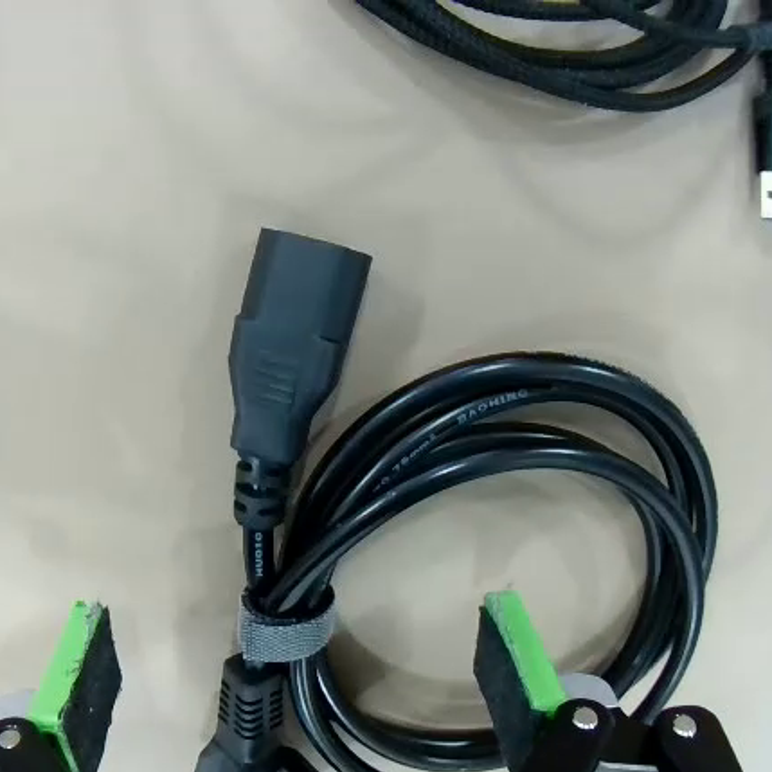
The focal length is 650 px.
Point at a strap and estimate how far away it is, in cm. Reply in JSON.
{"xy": [285, 634], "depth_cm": 13.9}
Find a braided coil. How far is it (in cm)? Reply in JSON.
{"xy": [531, 54], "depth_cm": 11.6}
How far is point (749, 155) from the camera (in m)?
0.127
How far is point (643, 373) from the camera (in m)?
0.146
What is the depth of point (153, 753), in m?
0.179
